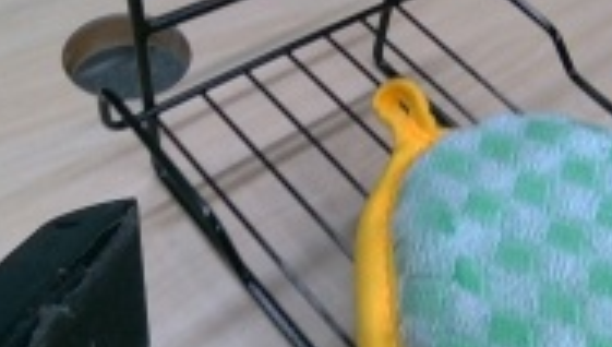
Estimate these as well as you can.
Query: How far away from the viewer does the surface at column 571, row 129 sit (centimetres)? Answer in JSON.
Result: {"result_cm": 20.0}
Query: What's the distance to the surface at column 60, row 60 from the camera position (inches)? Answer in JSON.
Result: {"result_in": 11.3}
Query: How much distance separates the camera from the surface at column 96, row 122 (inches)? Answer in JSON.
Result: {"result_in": 10.6}
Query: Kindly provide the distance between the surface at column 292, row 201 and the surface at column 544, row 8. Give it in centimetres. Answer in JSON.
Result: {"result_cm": 17.1}
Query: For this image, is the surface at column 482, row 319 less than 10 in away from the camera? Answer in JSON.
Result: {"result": true}
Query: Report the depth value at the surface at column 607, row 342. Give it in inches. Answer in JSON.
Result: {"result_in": 6.3}
